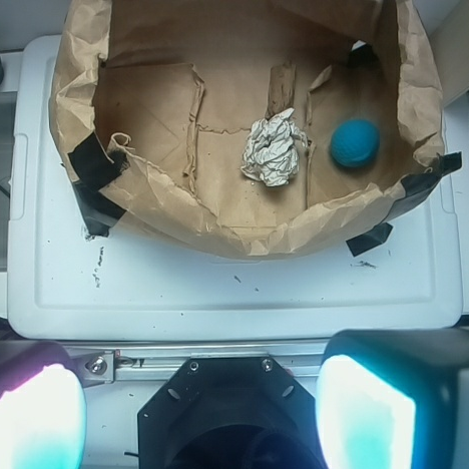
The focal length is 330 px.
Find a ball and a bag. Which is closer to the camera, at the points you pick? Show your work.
Ball: at (355, 141), depth ~ 26.8 cm
Bag: at (183, 200), depth ~ 17.9 cm
Comparison: 17.9 < 26.8
Answer: bag
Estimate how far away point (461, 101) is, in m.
0.303
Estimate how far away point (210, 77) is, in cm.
30.8
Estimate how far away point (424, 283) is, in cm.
28.6
